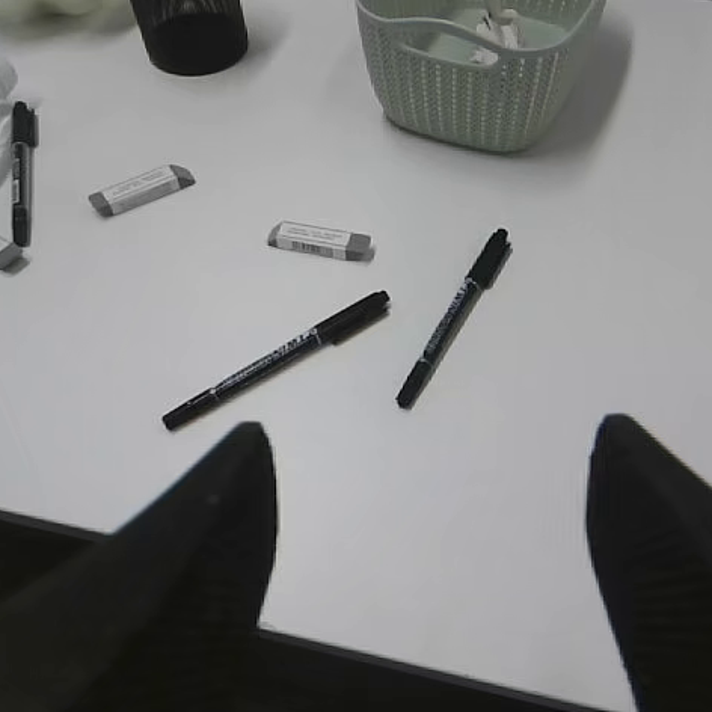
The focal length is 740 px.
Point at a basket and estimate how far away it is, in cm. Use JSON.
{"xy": [495, 107], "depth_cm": 47.6}
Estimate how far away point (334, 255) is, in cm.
45.3
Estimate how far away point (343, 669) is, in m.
0.324
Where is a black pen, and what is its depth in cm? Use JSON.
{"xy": [368, 311], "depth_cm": 42.0}
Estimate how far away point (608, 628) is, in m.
0.325
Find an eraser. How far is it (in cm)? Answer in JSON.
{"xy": [160, 183], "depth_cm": 47.9}
